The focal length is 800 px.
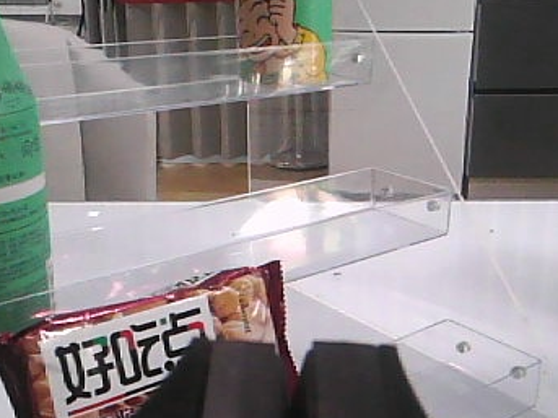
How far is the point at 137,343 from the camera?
1.154 feet

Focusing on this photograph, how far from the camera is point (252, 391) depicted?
0.320ft

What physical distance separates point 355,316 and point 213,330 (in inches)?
11.43

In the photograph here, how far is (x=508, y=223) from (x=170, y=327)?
0.585 m

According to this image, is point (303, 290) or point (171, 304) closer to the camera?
point (171, 304)

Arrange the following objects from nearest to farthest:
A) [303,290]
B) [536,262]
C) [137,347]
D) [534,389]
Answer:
[137,347] → [534,389] → [303,290] → [536,262]

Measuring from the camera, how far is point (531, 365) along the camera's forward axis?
0.558 meters

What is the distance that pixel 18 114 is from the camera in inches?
13.78

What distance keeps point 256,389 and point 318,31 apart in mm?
459

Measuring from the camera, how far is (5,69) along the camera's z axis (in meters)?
0.348

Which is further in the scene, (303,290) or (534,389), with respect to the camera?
(303,290)

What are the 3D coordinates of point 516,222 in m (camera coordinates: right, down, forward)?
(0.260, 0.014, 0.869)

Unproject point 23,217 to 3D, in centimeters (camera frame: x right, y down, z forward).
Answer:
(-11.4, 0.4, 36.0)

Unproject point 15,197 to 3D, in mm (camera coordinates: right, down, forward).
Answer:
(-116, -5, 355)

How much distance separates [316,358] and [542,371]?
0.494m

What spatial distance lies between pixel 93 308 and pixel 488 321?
366 mm

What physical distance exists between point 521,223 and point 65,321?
2.070ft

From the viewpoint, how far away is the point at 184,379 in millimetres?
98

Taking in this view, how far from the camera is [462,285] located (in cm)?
70.6

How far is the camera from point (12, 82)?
34.9 centimetres

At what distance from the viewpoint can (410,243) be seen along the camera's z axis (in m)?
0.525

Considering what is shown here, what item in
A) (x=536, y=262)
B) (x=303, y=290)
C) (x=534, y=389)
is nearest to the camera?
(x=534, y=389)
